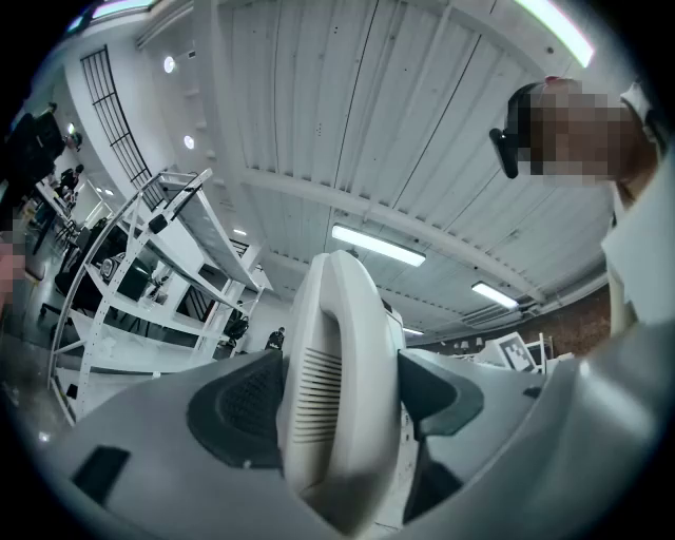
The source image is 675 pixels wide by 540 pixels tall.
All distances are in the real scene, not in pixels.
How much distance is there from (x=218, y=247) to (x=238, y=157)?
3.841 feet

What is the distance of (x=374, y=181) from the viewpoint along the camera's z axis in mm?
1620

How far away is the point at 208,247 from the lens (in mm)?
1629

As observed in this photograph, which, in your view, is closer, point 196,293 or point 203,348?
point 203,348

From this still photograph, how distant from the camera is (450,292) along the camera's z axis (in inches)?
114.82

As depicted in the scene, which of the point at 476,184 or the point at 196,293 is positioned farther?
the point at 196,293

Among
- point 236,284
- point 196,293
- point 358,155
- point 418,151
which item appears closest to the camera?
point 418,151

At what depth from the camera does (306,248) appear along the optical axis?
121.04 inches

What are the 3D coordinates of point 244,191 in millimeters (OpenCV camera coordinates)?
(-1354, -1114, 1943)

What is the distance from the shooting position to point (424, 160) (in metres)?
1.26

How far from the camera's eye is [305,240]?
2.88 metres

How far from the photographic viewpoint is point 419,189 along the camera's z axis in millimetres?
1524

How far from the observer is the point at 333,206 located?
1.80 m

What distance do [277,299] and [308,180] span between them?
16.509ft

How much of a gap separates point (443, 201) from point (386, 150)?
85.8cm

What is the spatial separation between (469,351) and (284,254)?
5188 millimetres

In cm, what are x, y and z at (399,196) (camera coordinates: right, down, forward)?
(69.4, -83.8, 167.5)

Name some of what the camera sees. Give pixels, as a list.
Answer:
- handset (332, 349)
